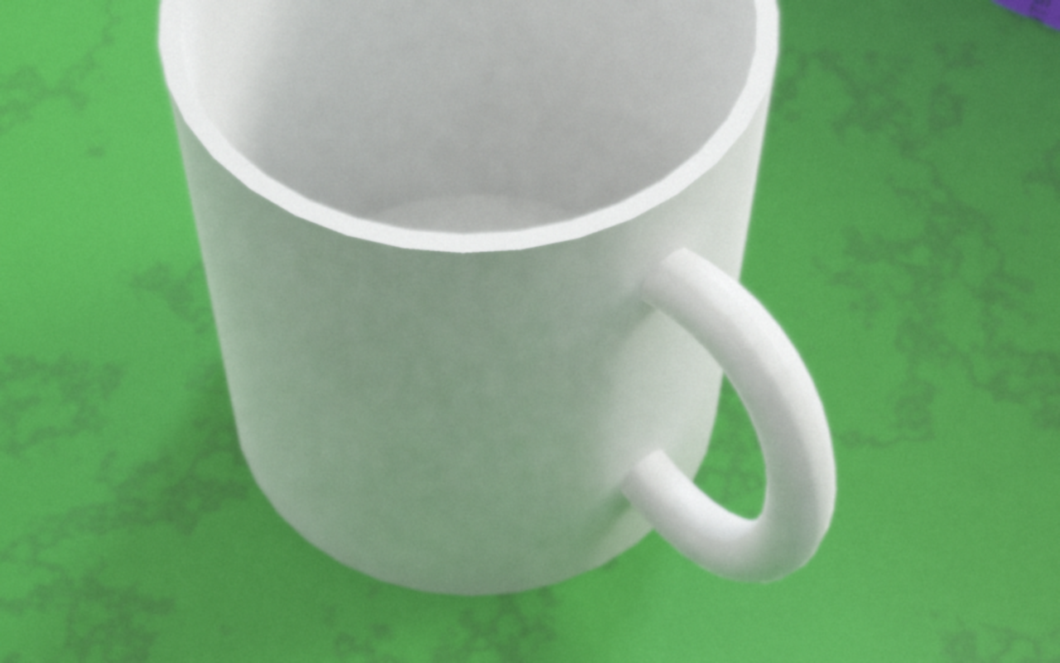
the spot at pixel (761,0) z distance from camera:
28.5cm
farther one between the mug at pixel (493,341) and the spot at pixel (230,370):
the spot at pixel (230,370)
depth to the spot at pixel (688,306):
26.9cm
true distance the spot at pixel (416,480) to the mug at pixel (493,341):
4.1cm
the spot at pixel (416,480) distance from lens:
30.5cm
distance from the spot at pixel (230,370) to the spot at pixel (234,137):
4.0cm
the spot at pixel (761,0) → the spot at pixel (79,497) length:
15.4cm
